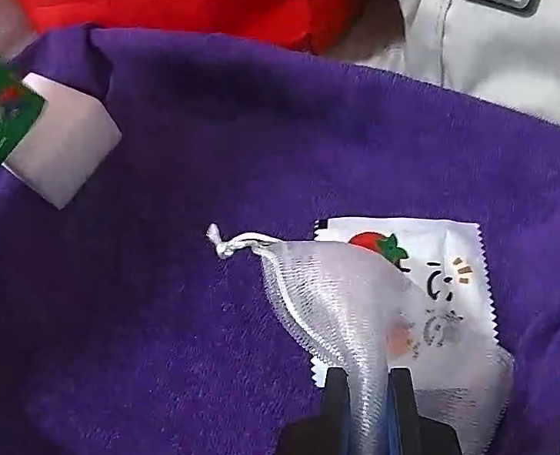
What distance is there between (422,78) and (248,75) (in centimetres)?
7.9

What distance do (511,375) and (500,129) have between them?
3.53 inches

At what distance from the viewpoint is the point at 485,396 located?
0.421 ft

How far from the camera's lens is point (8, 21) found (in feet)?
0.986

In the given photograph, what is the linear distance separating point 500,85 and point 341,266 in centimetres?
9.5

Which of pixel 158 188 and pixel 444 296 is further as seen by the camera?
pixel 158 188

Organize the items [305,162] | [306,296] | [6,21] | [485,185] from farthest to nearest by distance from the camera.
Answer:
[6,21], [305,162], [485,185], [306,296]

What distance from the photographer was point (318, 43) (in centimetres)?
23.5

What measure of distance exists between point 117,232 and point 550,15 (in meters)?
0.195

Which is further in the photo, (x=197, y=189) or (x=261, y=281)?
(x=197, y=189)

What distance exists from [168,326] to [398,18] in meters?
0.208

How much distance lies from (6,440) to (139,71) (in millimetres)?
193

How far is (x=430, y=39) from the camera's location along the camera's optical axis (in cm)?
17.7

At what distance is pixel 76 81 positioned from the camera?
0.847 feet

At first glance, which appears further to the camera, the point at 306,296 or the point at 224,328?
the point at 224,328

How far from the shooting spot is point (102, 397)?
161mm

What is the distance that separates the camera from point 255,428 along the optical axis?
14.5 cm

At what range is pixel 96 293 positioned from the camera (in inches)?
7.40

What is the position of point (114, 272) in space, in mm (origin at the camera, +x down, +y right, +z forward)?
(18, -71, 192)

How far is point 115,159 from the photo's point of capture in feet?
0.750

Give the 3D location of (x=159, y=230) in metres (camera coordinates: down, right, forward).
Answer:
(0.001, -0.052, 0.199)

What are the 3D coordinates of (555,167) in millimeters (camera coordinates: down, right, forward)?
(-23, 97, 147)

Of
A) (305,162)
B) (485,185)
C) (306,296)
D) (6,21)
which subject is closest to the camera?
(306,296)
